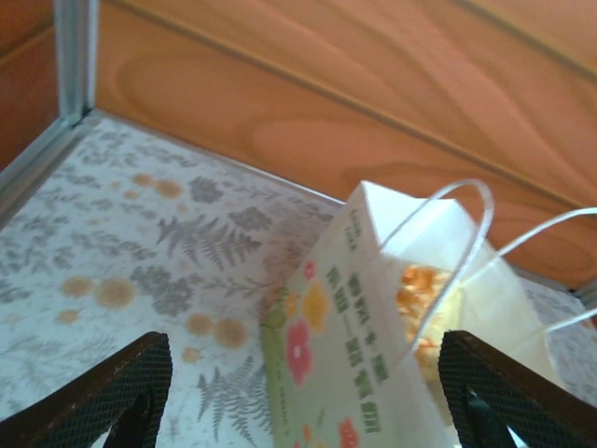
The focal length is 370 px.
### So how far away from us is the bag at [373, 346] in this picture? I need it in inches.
10.2 in

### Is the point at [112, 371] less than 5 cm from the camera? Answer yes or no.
No

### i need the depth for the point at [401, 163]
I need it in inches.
27.7 in

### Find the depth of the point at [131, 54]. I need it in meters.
0.584 m

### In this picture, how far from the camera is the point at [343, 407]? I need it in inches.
11.4 in

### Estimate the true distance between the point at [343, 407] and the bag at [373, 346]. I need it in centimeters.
6.8 cm

